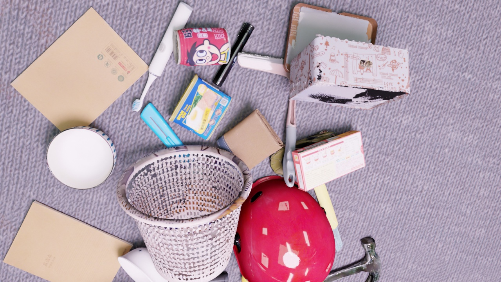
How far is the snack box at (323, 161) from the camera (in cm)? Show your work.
Opposite edges: (295, 173), (363, 148)
Real span ≈ 14.1 cm
Span in the image = √((363 - 295)² + (173 - 148)²) = 72 px
Focal length ≈ 360 px
Distance = focal length · real span / span in the image = 360 · 14.1 / 72 = 70.5 cm
